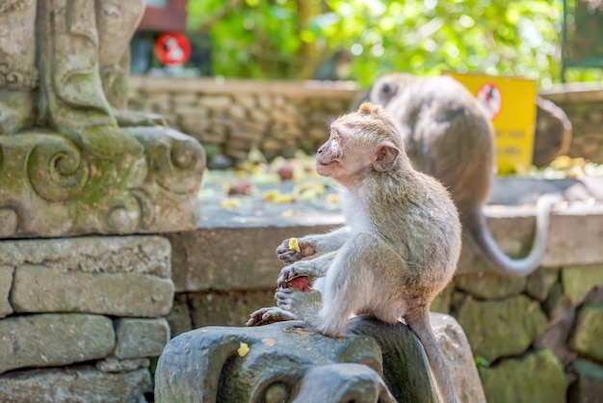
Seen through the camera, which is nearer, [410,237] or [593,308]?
[410,237]

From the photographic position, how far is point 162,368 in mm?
2438

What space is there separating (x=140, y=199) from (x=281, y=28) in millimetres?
10254

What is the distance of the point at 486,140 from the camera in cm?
529

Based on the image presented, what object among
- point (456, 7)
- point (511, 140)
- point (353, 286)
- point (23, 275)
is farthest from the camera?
point (456, 7)

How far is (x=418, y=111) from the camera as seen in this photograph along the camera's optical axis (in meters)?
5.59

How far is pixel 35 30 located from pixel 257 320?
177 centimetres

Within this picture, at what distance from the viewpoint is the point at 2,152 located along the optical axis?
136 inches

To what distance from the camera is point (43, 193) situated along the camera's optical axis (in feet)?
11.6

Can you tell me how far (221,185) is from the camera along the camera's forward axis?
706 cm

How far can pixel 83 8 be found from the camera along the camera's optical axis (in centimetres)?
368

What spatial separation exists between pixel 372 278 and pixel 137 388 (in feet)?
5.42

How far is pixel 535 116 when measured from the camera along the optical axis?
7367 millimetres

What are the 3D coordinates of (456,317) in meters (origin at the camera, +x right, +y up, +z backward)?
(0.93, -0.70, -5.03)

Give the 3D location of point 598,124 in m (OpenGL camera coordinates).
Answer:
(3.20, 0.83, -9.02)

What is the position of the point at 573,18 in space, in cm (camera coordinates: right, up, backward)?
(311, 208, -955)

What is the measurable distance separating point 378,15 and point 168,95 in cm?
376

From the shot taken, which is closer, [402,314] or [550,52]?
[402,314]

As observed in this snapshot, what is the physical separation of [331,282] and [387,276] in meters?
0.19

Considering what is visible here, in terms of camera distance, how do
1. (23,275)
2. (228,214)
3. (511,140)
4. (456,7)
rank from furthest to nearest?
(456,7), (511,140), (228,214), (23,275)

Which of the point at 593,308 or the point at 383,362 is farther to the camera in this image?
the point at 593,308

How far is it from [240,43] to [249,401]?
1263 cm

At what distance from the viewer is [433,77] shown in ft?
18.8
